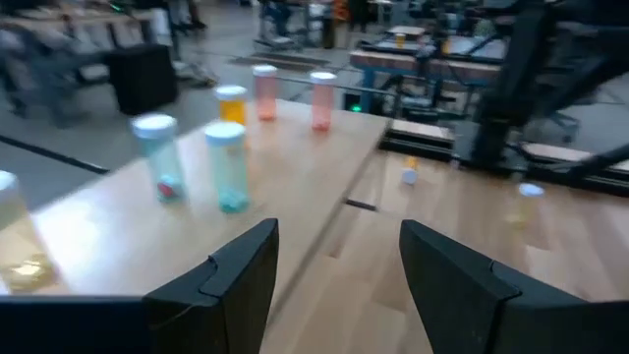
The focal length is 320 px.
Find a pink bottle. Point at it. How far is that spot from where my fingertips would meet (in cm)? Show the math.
Where the fingertips would meet: at (346, 235), depth ~ 11.0 cm
Pink bottle: at (321, 79), depth ~ 35.0 cm
Forward = object depth - fingertip depth = 35.0 - 11.0 = 24.0 cm
Right of the fingertips ~ -0.4 cm
Down from the fingertips ~ -13.0 cm
Distance = sqrt(forward**2 + right**2 + down**2) = sqrt(24.0**2 + (-0.4)**2 + (-13.0)**2) = 27.3 cm
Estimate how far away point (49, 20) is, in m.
2.630
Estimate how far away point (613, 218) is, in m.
0.480
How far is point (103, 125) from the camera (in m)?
2.872
